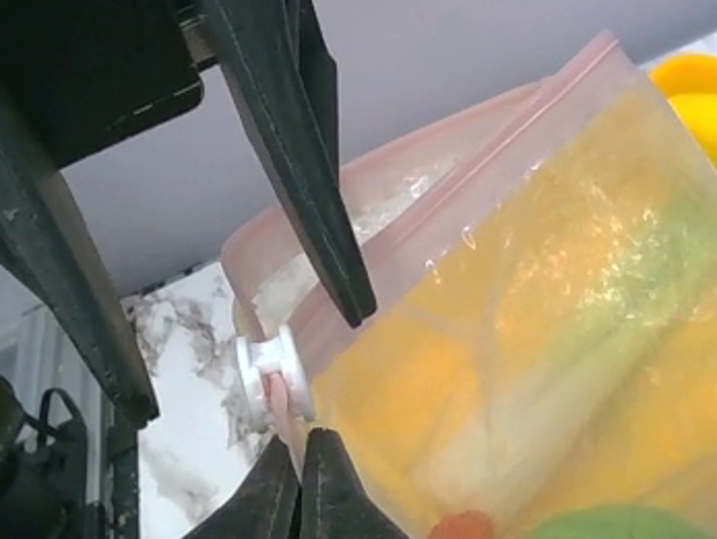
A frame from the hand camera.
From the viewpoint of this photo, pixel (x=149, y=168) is 73 cm away.
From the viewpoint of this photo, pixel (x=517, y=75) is 76 cm away.
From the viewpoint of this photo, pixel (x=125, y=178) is 72 cm away.
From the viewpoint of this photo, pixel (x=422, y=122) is 76 cm away.
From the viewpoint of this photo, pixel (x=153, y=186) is 74 cm away.
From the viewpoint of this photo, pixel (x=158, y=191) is 74 cm away.
